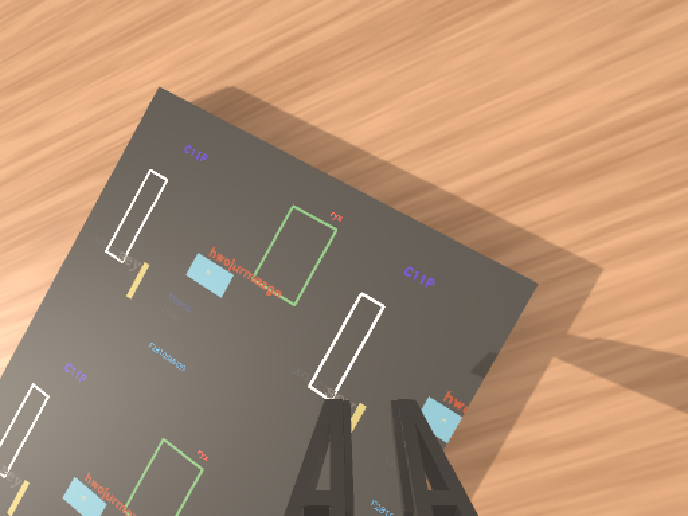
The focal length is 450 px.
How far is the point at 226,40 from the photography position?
18.4 cm

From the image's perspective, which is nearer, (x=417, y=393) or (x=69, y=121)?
(x=417, y=393)

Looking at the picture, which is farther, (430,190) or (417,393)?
(430,190)

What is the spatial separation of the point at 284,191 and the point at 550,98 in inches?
3.76

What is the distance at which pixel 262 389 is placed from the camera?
0.486 ft

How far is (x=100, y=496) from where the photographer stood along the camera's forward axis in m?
0.157

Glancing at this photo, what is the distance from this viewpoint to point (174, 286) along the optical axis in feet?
0.522

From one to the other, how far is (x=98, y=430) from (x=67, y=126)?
129 millimetres

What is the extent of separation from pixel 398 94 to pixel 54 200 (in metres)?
0.152

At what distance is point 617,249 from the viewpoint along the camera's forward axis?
0.144m

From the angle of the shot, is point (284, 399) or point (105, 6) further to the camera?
point (105, 6)

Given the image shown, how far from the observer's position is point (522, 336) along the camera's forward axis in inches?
5.83

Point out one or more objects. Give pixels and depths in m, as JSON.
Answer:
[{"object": "book", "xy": [237, 333], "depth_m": 0.152}]

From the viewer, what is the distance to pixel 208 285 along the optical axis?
0.156 metres

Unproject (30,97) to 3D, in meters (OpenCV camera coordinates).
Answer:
(-0.141, -0.072, 0.204)

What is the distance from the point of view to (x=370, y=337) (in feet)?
0.466

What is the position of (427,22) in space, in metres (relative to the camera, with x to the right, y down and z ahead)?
(0.031, -0.086, 0.166)

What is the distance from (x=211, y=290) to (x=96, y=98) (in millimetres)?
109
